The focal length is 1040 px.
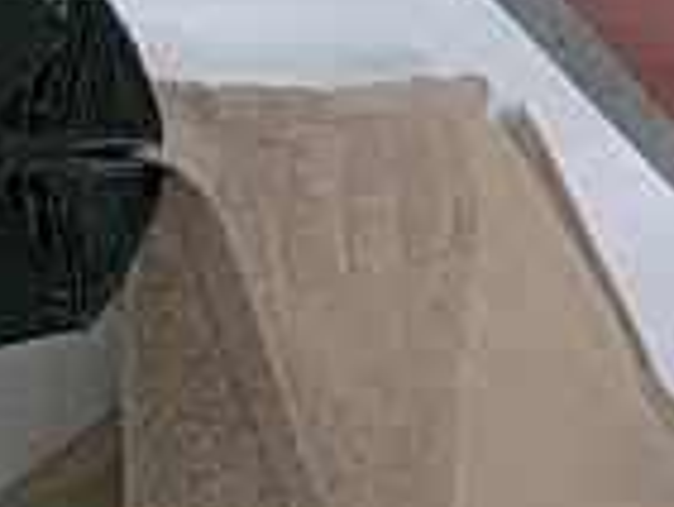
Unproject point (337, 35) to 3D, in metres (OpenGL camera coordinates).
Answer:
(0.001, 0.094, -0.444)

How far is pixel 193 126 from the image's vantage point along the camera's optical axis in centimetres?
35.6

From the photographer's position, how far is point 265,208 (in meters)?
0.364

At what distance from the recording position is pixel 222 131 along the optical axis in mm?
365

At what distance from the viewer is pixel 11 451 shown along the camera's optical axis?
0.962 ft

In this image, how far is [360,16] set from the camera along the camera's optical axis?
458mm

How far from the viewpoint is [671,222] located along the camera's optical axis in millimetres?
623

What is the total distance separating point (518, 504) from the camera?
0.423 metres

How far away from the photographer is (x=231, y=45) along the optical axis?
399 mm

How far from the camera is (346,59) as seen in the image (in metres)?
0.443
